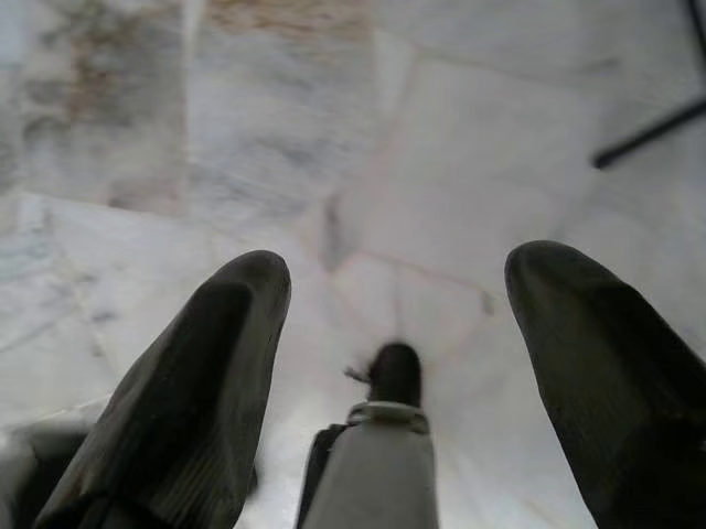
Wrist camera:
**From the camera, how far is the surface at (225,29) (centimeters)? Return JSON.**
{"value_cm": 73}

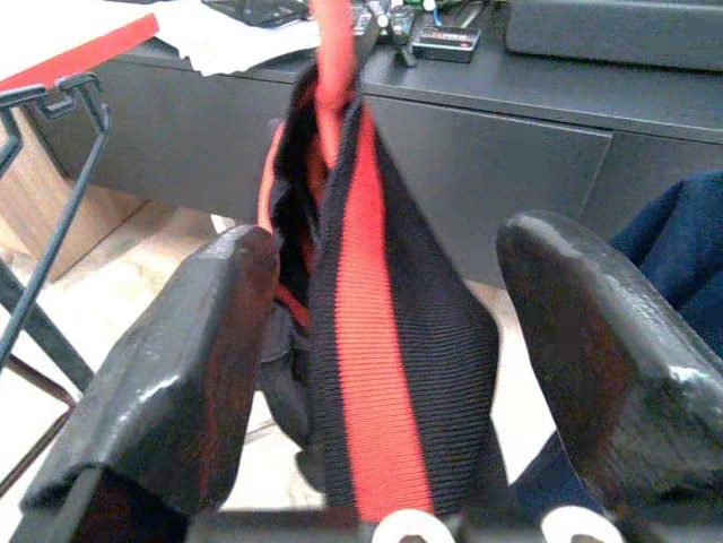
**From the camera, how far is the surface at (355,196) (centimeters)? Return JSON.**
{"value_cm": 10}

